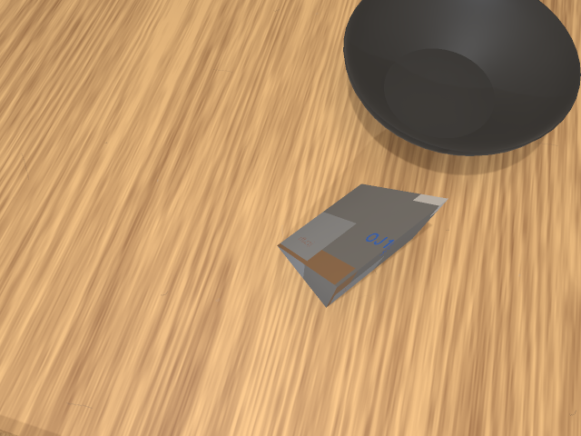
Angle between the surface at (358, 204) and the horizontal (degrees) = 52
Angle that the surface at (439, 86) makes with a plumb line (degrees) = 90
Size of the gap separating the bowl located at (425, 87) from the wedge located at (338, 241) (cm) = 3.6
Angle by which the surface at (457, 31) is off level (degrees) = 39
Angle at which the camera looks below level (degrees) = 69
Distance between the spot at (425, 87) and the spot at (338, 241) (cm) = 17.7
